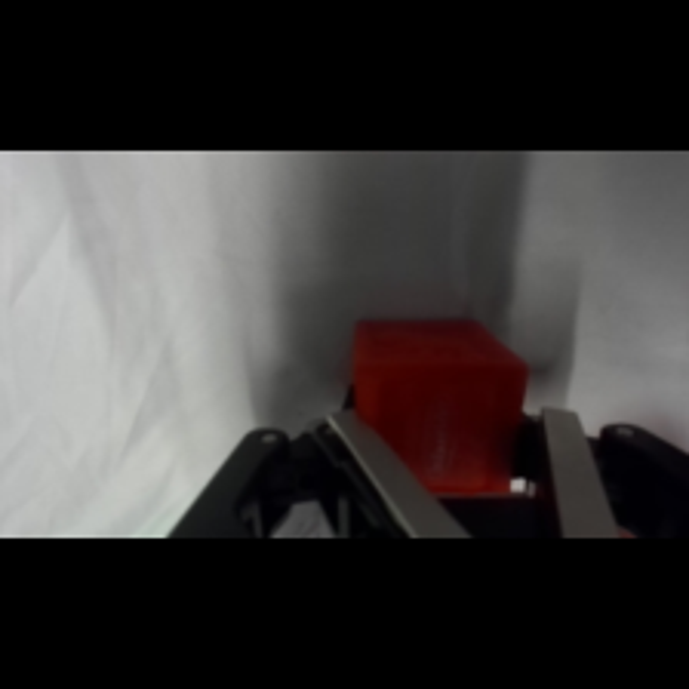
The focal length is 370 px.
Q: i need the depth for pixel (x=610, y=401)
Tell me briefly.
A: The depth of pixel (x=610, y=401) is 174 mm.
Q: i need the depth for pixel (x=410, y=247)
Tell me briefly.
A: The depth of pixel (x=410, y=247) is 156 mm.
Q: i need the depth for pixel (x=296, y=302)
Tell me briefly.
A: The depth of pixel (x=296, y=302) is 164 mm.
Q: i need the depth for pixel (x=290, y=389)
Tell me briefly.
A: The depth of pixel (x=290, y=389) is 177 mm.
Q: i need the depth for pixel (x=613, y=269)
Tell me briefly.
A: The depth of pixel (x=613, y=269) is 156 mm.
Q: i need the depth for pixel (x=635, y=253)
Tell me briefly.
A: The depth of pixel (x=635, y=253) is 154 mm.
